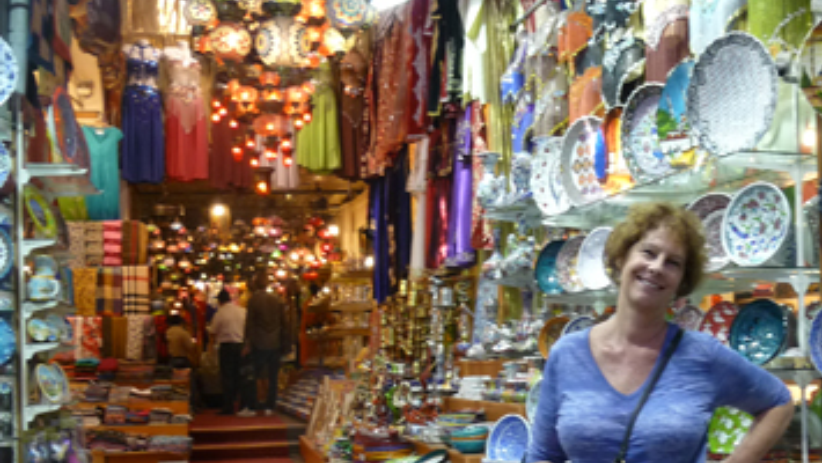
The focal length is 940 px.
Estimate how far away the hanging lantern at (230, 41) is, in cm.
724.6
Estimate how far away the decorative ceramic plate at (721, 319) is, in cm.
346.1
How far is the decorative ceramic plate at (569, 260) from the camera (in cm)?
471.9
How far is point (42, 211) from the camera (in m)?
4.836
